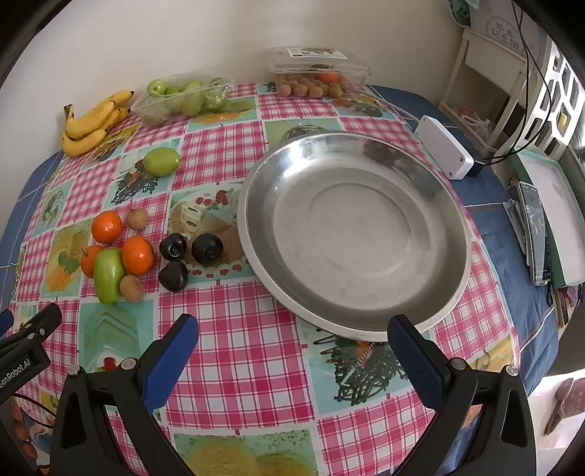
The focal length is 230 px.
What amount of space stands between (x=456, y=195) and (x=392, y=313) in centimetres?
21.8

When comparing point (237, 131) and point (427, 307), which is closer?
point (427, 307)

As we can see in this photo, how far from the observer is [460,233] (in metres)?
0.188

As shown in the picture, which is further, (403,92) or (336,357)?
(403,92)

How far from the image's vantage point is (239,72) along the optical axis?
368 mm

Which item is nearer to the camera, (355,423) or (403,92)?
(355,423)

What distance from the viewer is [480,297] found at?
7.19 inches

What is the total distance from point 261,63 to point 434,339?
0.564m

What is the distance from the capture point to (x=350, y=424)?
134 millimetres

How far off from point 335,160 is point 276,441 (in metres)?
0.296

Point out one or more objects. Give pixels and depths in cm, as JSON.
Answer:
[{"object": "white box", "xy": [444, 147], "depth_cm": 25.9}, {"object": "empty steel plate", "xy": [351, 234], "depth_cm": 21.7}]

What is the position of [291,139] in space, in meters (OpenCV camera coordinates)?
(0.000, -0.127, 0.232)

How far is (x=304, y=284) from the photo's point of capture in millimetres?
192

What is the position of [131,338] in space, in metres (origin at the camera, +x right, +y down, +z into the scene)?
(-0.150, 0.081, 0.160)

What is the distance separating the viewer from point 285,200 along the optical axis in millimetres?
231

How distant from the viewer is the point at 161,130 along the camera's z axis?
11.95 inches

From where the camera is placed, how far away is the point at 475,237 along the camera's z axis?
0.220m

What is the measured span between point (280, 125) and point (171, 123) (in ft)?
0.669
